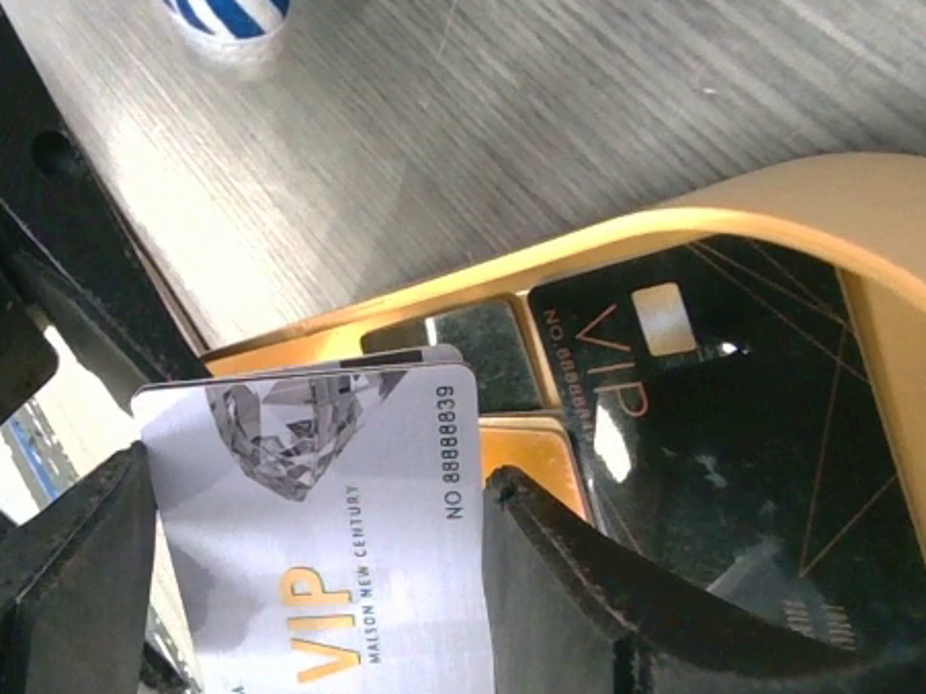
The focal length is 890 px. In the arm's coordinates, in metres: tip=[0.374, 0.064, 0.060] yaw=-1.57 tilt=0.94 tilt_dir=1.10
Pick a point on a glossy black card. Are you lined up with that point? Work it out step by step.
Glossy black card: pixel (711, 379)
Going straight down, the gripper lands at: (323, 482)
Offset right in the image ≈ 0.042 m
Offset up in the image ≈ 0.022 m
Image right, in the arm's axes = (cos(yaw), sin(yaw)) = (cos(-1.57), sin(-1.57)) = (0.001, -1.000)
Image up, in the arm's axes = (-sin(yaw), cos(yaw)) = (1.000, 0.001)
Move = offset right · image right + offset up · image up = 0.042 · (0.001, -1.000) + 0.022 · (1.000, 0.001) = (0.022, -0.042) m
New position = tip + move = (0.374, 0.064) + (0.022, -0.042) = (0.396, 0.022) m
Length of the move = √(0.022² + (-0.042)²) = 0.047 m
Lined up (within 0.02 m)? 0.047 ≥ 0.02, so no
